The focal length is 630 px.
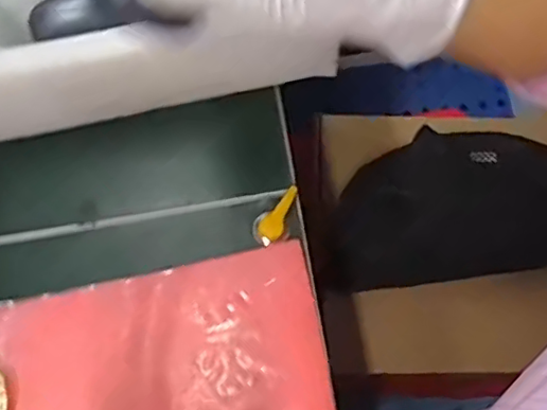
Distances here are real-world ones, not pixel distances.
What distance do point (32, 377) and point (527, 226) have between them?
0.455 m

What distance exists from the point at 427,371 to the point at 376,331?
2.30 inches

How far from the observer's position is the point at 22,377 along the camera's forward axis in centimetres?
39.6

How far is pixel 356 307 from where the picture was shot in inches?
23.85

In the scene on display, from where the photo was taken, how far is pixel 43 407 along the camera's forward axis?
393 mm

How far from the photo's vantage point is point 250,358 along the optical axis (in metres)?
0.401

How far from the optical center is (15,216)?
0.469 m

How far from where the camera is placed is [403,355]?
23.12 inches

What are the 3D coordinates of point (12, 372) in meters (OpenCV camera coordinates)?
(-0.154, 0.099, 0.396)

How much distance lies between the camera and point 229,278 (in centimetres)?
41.4

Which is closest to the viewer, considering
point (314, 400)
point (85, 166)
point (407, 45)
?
point (407, 45)

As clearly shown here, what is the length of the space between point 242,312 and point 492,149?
0.334m

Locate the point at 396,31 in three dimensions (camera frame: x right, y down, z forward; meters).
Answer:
(0.060, -0.083, 0.296)

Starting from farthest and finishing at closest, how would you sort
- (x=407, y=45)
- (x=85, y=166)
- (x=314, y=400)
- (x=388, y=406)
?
1. (x=388, y=406)
2. (x=85, y=166)
3. (x=314, y=400)
4. (x=407, y=45)

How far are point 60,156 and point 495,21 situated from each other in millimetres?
331

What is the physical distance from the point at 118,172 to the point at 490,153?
0.353 meters

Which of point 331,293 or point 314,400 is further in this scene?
point 331,293

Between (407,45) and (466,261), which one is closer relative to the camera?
(407,45)

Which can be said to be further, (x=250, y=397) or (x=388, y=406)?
(x=388, y=406)

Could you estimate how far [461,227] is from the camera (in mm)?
621

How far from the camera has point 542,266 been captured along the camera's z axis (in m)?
0.607

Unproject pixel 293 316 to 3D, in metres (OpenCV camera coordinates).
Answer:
(0.013, 0.070, 0.407)

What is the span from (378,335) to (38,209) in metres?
0.317
